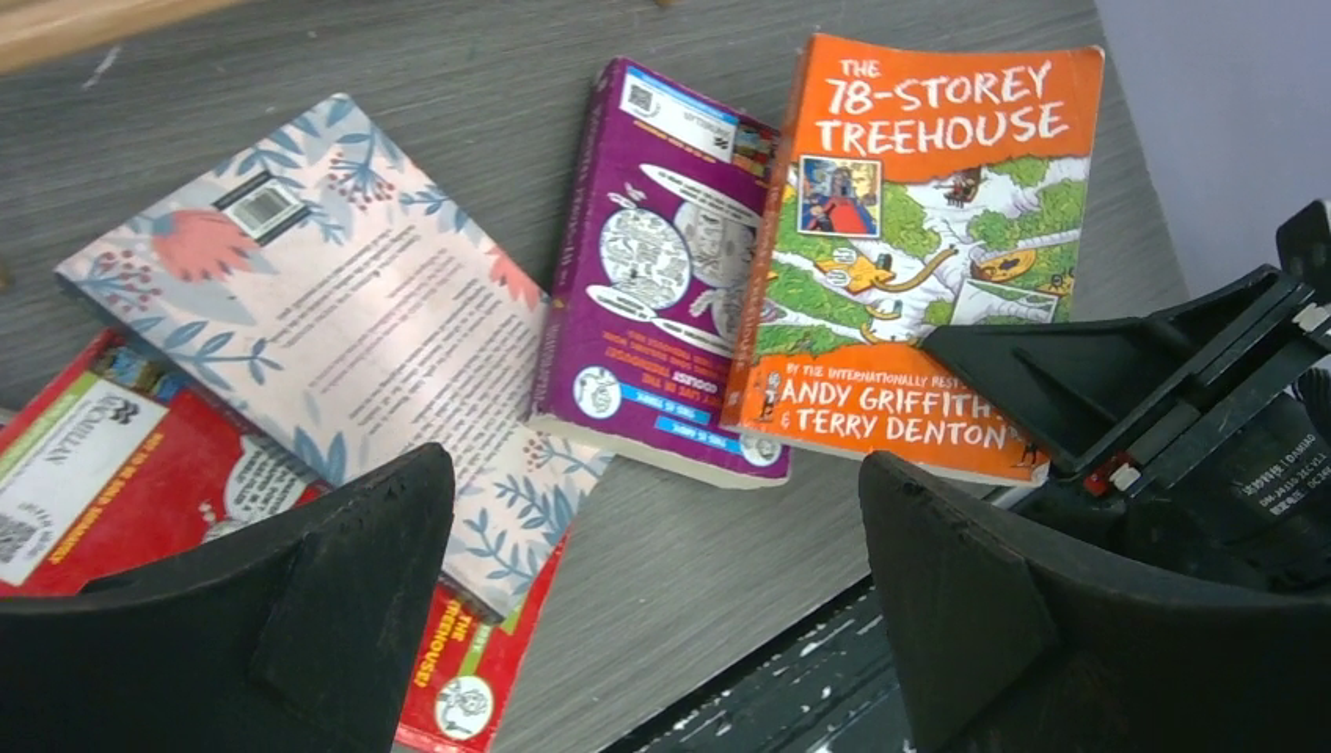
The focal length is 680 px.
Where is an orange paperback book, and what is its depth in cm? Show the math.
Location: (922, 215)
Edges: (764, 223), (1074, 270)
Apparent size = sqrt((1074 - 764)^2 + (270 - 223)^2) = 314 px
Real size ≈ 13.6 cm
Distance from the camera = focal length * real size / apparent size = 680 * 13.6 / 314 = 29.5 cm
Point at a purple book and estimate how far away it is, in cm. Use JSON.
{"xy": [677, 152], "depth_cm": 34.9}
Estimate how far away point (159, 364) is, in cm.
24.0
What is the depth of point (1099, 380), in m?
0.265
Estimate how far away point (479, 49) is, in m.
0.343
